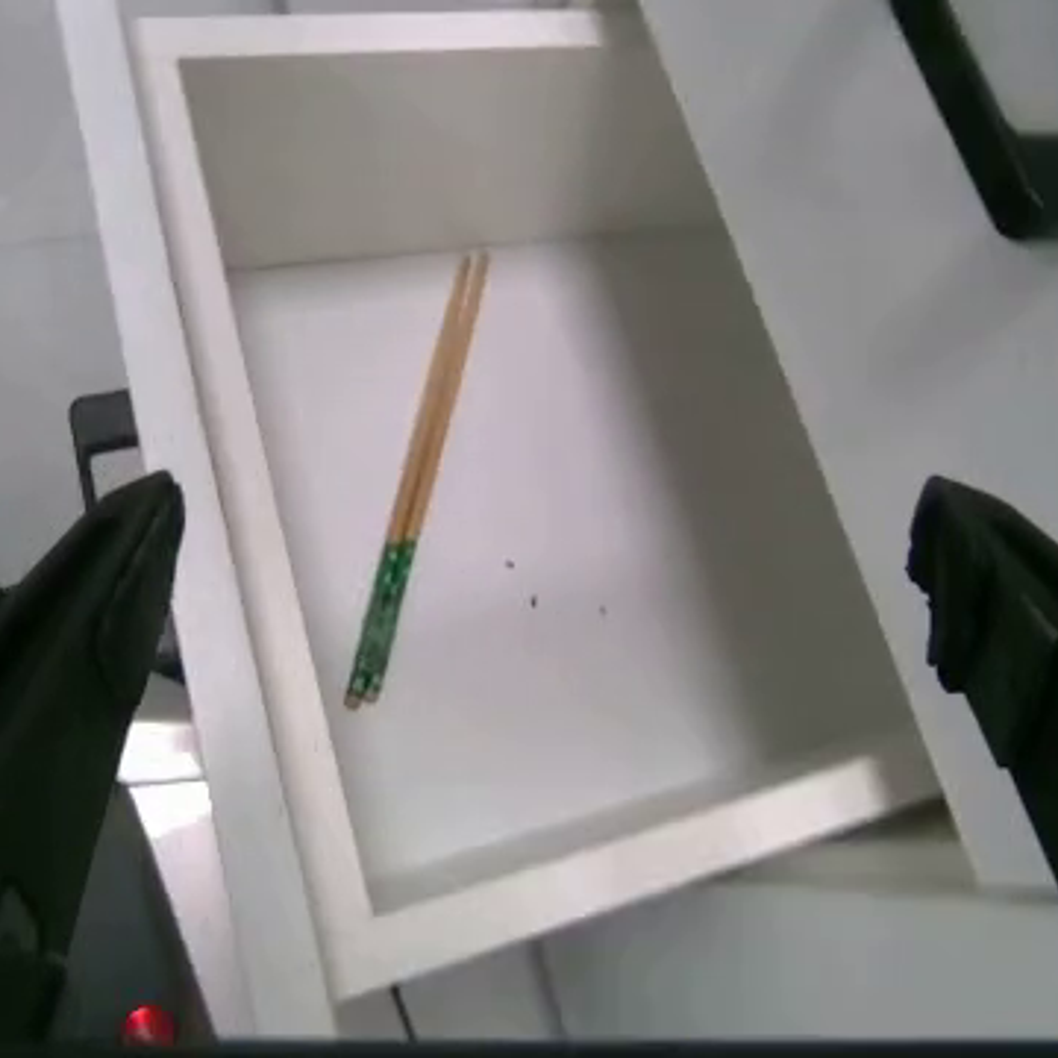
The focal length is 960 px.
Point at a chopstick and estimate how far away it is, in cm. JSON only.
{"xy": [468, 283], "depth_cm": 46.1}
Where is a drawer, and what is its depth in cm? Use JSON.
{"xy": [639, 724], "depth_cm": 41.6}
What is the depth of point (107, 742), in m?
0.10
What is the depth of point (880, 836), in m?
0.31
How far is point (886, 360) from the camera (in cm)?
25.0
